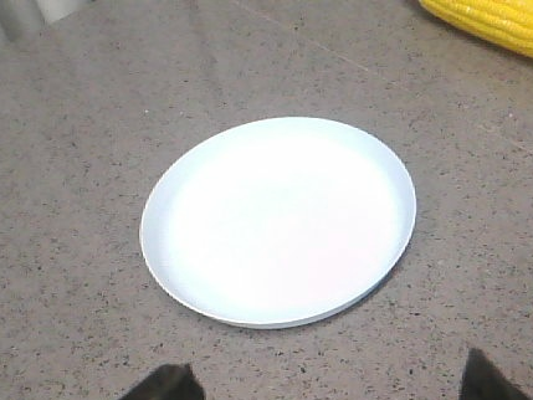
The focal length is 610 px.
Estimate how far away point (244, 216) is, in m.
0.426
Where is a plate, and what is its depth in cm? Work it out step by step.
Pixel: (282, 218)
Opposite edges: (142, 222), (414, 222)
Span in pixels = 414 − 142 = 272 px
Physical span ≈ 18.1 cm
Distance from the camera = focal length × physical span / span in pixels = 610 × 18.1 / 272 = 40.6 cm
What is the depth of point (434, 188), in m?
0.429
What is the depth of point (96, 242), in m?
0.430
